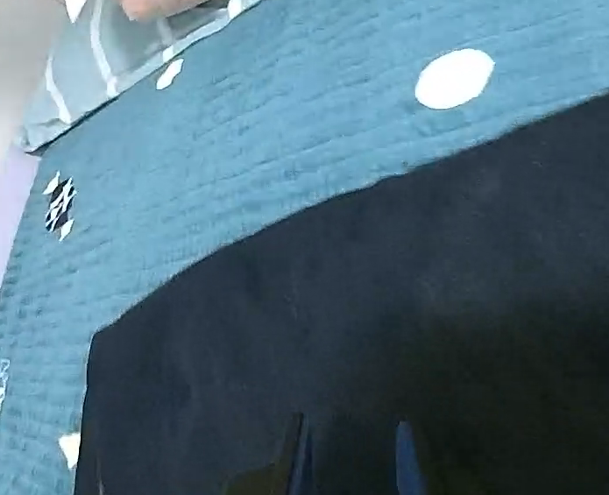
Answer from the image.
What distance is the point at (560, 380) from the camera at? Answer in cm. 15.2 centimetres.
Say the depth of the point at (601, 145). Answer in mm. 173 millimetres.
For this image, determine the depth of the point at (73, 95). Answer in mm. 637 millimetres.
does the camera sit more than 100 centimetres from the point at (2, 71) No.
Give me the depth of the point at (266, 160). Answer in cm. 34.0 centimetres.
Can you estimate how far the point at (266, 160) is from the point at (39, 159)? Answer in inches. 20.4 inches.
